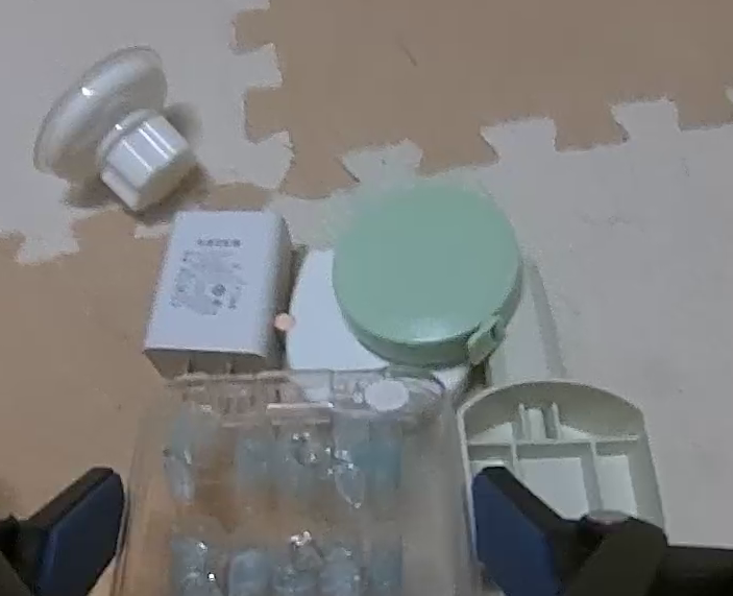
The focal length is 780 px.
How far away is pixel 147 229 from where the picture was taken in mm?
257

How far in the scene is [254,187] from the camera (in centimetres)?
26.0

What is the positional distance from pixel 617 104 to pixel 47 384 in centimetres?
21.5

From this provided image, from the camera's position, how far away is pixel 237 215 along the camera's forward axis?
227mm

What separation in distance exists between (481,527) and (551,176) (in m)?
0.152

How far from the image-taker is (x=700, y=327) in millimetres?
217

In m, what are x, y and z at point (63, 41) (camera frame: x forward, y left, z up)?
(0.314, 0.134, 0.115)

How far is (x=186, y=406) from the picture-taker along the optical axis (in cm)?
14.0

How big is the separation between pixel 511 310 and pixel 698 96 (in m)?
0.125

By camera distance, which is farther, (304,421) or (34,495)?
(34,495)

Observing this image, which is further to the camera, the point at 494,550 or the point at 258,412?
the point at 258,412

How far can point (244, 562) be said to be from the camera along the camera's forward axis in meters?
0.127

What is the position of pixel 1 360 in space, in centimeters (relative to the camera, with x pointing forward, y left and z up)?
(23.9, 12.1, -2.1)

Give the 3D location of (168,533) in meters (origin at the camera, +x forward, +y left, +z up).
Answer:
(0.128, 0.034, -0.041)

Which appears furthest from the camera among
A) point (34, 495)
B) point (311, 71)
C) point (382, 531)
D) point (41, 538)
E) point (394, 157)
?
point (311, 71)

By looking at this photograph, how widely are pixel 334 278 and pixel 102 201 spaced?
110mm

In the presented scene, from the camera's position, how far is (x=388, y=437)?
0.453ft

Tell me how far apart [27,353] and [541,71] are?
20.5 centimetres

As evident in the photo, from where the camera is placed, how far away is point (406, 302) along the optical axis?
0.653ft

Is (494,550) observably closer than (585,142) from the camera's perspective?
Yes

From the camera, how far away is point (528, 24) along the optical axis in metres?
0.282

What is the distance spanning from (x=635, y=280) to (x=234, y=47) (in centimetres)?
17.7

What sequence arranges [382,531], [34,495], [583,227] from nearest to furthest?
1. [382,531]
2. [34,495]
3. [583,227]
